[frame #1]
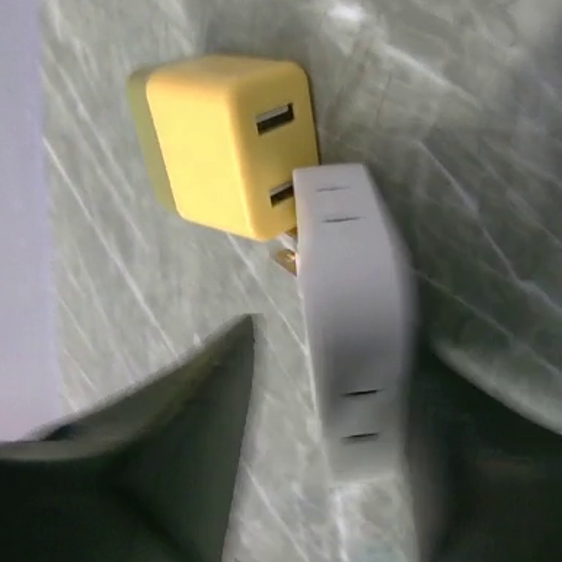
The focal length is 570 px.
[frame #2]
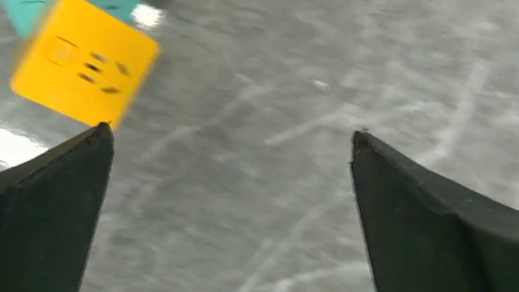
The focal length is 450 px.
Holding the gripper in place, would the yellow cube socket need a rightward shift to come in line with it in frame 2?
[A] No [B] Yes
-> B
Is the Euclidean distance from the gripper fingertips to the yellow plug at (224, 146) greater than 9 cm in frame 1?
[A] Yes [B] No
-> B
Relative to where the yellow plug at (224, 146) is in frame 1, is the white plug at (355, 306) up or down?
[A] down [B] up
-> A
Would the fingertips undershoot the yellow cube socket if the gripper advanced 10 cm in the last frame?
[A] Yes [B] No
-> B
